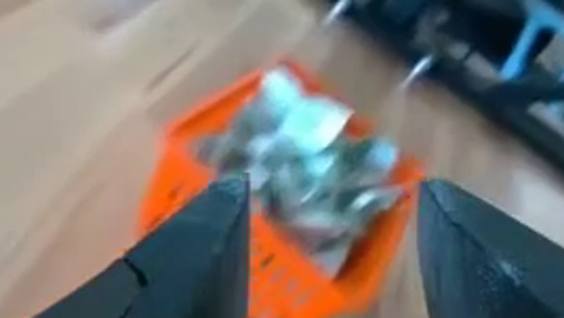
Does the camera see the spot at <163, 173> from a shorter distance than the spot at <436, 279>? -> no
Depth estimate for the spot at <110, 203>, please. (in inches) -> approx. 12.4 inches
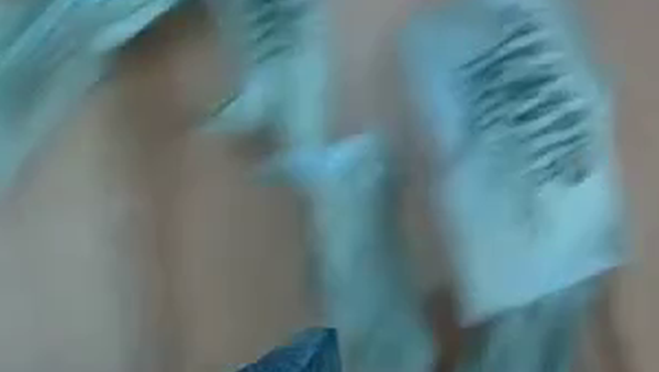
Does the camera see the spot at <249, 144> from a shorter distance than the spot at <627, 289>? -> no
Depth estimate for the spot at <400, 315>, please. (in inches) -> approx. 5.0 inches
